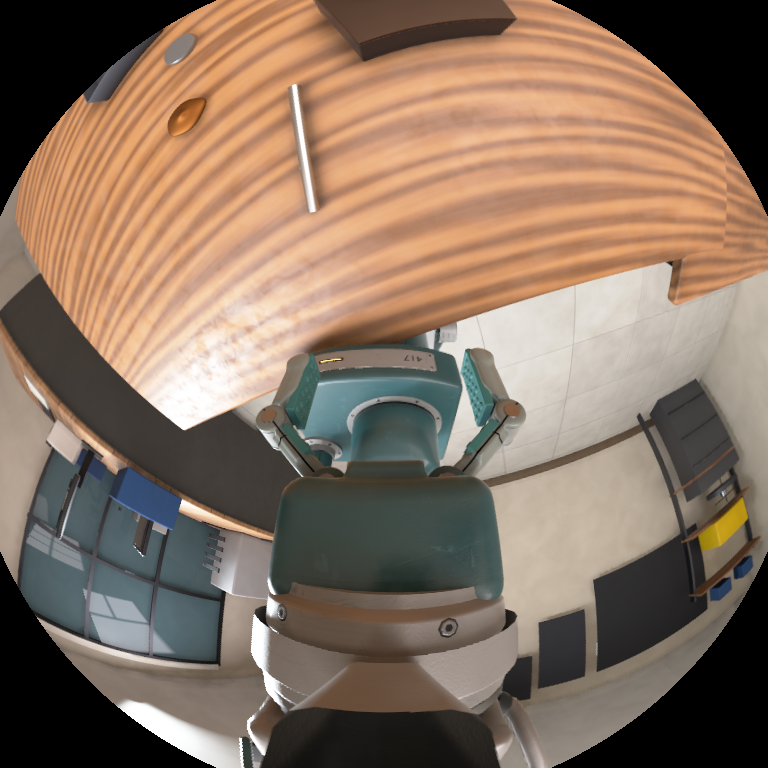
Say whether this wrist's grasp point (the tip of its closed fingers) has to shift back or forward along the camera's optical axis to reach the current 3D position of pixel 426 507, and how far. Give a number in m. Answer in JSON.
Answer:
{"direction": "back", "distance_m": 0.067}

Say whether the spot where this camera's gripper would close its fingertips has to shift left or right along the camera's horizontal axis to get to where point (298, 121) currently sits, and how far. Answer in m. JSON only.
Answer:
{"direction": "left", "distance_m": 0.099}

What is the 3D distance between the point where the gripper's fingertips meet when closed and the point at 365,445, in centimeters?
24.9

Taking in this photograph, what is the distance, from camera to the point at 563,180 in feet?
0.648

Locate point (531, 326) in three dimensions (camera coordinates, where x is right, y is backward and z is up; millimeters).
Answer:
(821, -1216, 320)

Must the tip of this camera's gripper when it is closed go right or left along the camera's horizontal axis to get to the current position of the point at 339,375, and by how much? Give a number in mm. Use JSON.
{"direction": "left", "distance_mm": 67}

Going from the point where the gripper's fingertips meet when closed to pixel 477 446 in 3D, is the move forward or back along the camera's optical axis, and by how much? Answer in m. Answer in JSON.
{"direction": "back", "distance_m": 0.043}

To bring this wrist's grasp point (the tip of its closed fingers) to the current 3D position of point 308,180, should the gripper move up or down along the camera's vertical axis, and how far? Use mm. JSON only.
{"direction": "up", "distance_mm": 229}

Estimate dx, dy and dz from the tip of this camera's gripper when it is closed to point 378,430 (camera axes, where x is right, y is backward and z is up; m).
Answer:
(-0.010, -0.235, -0.077)

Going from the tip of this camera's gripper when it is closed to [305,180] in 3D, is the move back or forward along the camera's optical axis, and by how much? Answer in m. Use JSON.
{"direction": "forward", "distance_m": 0.100}

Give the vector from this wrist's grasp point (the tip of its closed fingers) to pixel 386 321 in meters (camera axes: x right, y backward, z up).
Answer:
(0.001, -0.270, 0.088)

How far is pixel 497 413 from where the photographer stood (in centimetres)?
8.5

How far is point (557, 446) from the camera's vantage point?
224.1 centimetres

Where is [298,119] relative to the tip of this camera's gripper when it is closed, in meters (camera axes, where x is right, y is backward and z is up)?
(-0.099, -0.039, 0.287)

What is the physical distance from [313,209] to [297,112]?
134mm

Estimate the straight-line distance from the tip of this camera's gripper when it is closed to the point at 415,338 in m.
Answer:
0.423

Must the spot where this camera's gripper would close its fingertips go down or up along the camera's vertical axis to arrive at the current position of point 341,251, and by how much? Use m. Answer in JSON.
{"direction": "up", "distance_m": 0.168}

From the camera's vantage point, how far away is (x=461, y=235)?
28.3 centimetres
